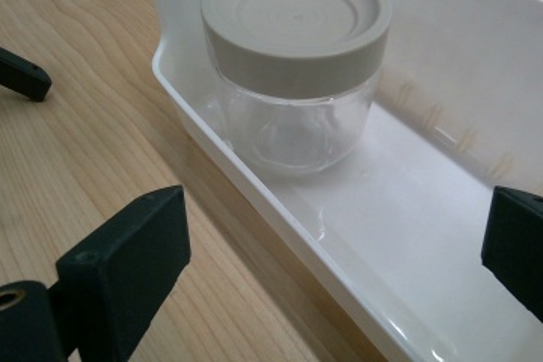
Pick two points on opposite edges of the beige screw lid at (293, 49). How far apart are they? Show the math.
Actual span ≈ 6.6 cm
Edge pixels: (213, 49), (383, 49)
Span in the image = 383 − 213 = 170 px
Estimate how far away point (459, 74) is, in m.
0.187
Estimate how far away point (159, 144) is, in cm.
20.5
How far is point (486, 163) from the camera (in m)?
0.196
